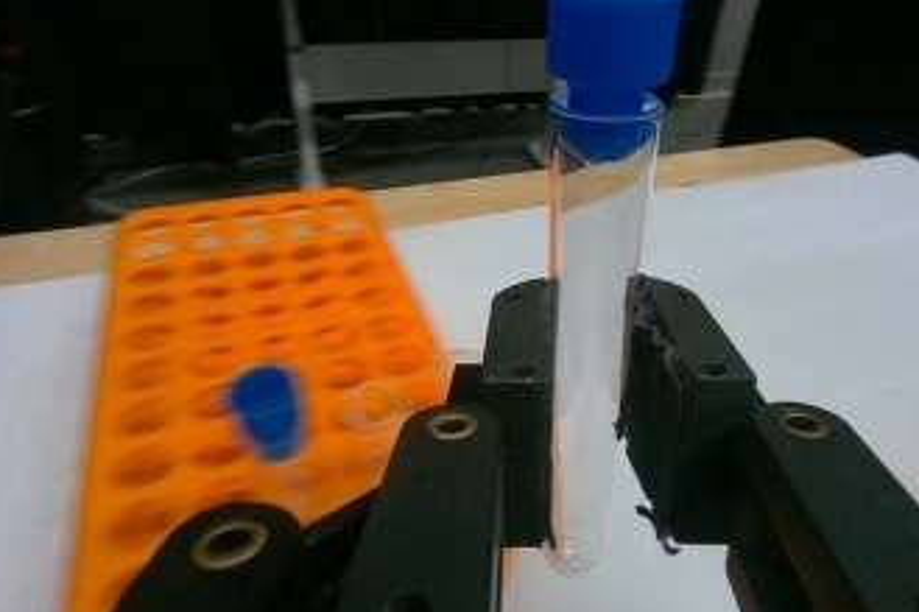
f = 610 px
Toward which side of the frame must the blue-capped tube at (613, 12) be moved to get to the blue cap at (263, 398)? Say left or right.
Options: right | left

left

The blue-capped tube won't move. To reach it, does the blue cap at (263, 398) go up or down in the image?
Options: up | down

up

Tell me whether the blue-capped tube has to head closer to the camera or farther from the camera to reach the blue cap at (263, 398).
Options: closer | farther

farther

